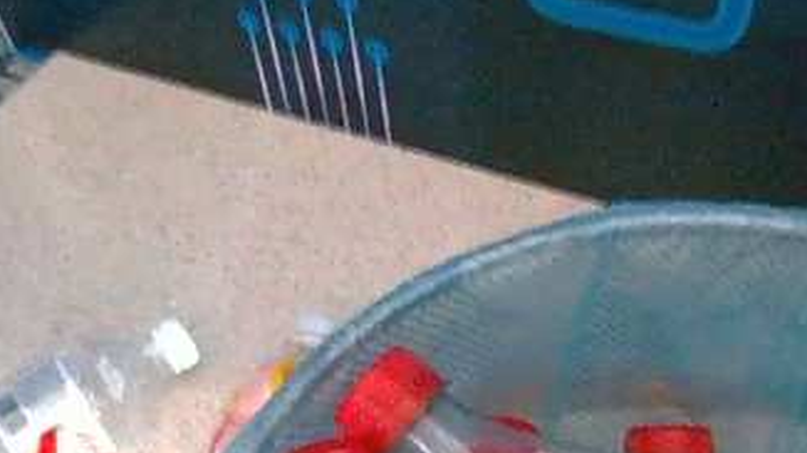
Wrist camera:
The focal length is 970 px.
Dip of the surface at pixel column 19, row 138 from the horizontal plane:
0 deg
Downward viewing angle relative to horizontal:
47 deg
